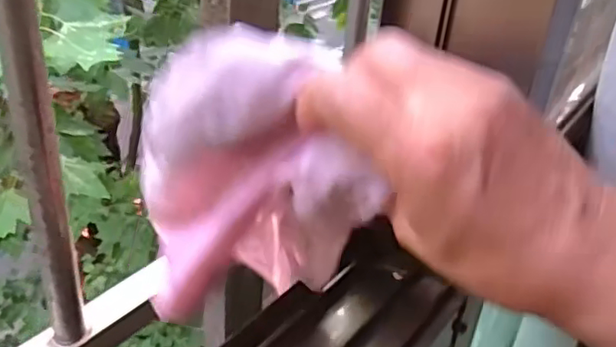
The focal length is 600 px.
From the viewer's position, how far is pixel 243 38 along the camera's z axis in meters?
0.253

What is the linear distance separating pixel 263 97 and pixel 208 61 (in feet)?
0.103

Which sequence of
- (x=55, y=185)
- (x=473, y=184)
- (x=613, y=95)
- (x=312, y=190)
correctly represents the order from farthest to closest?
1. (x=613, y=95)
2. (x=55, y=185)
3. (x=312, y=190)
4. (x=473, y=184)

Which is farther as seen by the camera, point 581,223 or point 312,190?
point 312,190

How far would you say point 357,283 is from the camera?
358mm

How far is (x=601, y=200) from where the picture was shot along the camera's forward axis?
21.2 centimetres

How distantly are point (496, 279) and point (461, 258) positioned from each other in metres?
0.014

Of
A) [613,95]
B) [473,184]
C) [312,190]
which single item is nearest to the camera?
[473,184]

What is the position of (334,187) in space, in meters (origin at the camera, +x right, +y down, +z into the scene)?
(0.011, 0.006, 0.243)

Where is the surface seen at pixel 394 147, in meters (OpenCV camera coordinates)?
(0.029, -0.009, 0.205)

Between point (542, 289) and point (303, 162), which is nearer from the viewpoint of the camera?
point (542, 289)

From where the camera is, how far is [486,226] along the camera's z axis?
203mm

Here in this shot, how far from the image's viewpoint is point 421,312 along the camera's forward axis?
336 millimetres

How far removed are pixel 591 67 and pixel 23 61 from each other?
439mm

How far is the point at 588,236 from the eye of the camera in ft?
0.674

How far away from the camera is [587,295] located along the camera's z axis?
0.204 meters

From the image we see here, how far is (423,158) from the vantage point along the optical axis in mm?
202

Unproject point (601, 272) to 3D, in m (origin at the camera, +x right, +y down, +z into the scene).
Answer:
(0.099, 0.034, 0.204)

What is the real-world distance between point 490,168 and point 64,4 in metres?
1.387

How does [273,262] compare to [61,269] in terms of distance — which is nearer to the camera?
[61,269]

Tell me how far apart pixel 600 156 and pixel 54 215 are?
1.316 feet

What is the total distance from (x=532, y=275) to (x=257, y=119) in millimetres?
119

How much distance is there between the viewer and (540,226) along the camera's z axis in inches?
8.09
